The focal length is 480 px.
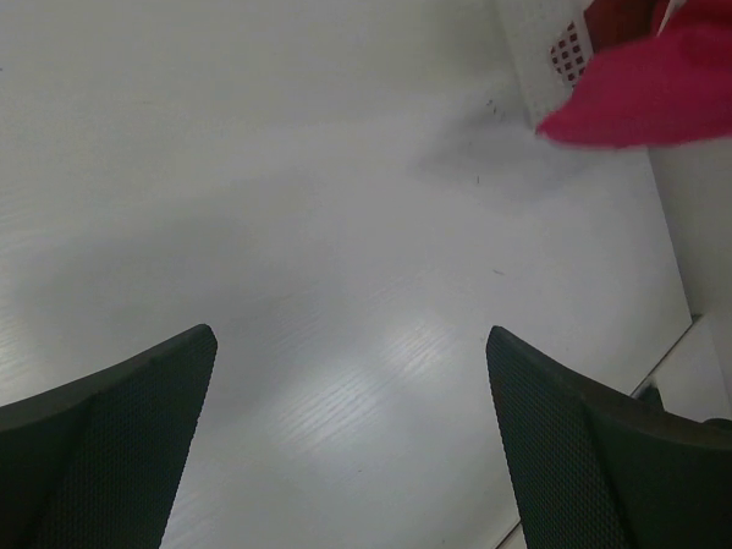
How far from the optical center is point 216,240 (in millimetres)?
338

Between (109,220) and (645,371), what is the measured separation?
663mm

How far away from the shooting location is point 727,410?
0.767 m

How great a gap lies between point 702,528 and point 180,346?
11.1 cm

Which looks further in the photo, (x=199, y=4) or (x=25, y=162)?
(x=199, y=4)

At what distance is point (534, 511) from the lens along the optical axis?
0.104 meters

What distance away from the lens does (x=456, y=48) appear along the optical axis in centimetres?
48.3

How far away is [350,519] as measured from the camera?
0.383 m

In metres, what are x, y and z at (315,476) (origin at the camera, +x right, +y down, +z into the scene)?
(-0.039, 0.156, 0.369)

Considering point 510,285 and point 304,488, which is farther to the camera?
point 510,285

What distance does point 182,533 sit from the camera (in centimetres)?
31.3

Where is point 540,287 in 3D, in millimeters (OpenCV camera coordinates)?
(194, 15, 532)

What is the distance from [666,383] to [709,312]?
16.3cm

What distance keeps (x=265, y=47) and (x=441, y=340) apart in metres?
0.289

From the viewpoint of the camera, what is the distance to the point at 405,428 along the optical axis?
16.47 inches

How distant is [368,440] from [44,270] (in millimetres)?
265

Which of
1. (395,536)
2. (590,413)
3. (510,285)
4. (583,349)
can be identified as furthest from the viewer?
(583,349)

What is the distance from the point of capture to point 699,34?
0.856 ft

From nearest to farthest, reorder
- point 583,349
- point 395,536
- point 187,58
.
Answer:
point 187,58
point 395,536
point 583,349

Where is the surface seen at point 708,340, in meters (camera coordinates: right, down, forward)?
(0.534, 0.103, 0.740)

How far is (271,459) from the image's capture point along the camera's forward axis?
1.149 feet

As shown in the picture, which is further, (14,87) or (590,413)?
(14,87)

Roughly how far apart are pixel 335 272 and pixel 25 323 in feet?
0.687
